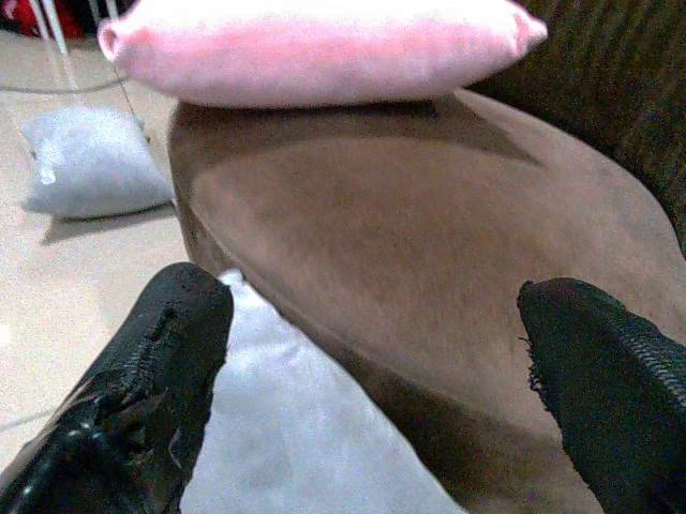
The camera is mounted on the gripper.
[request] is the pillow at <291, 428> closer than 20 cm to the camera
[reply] no
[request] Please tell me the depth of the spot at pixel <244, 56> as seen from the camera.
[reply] 38.0 cm
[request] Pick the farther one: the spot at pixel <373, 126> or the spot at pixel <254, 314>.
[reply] the spot at pixel <373, 126>
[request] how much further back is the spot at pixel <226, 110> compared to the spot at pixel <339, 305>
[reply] 15.4 cm
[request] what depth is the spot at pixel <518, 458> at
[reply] 30.9 cm
